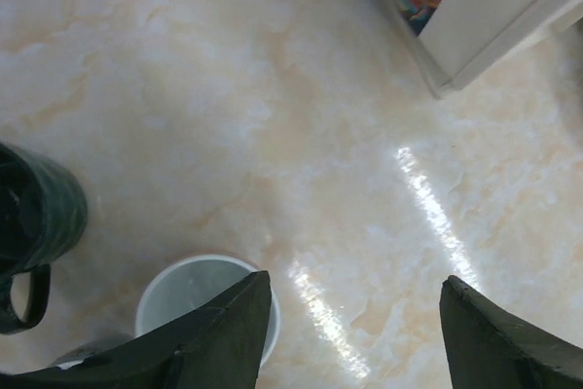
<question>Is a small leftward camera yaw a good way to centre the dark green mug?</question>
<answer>yes</answer>
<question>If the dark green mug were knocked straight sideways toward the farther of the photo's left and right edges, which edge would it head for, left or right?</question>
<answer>right</answer>
